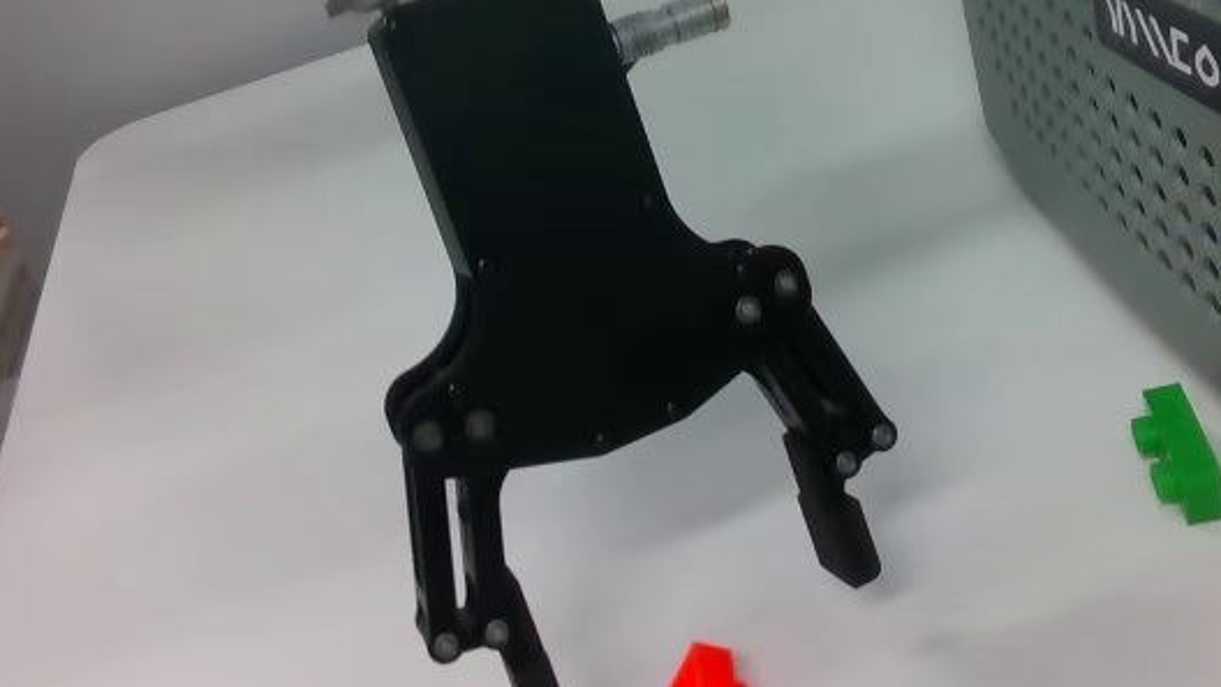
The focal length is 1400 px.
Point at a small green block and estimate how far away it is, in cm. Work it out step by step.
Pixel: (1166, 433)
Edges: (1151, 389), (1205, 522)
Apparent size = √((1205 − 1151)² + (522 − 389)²) = 144 px
Actual size ≈ 3.3 cm
Distance from the camera = focal length × actual size / apparent size = 1400 × 3.3 / 144 = 32.1 cm
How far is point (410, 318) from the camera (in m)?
0.47
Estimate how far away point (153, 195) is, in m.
0.60
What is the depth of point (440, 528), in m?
0.28
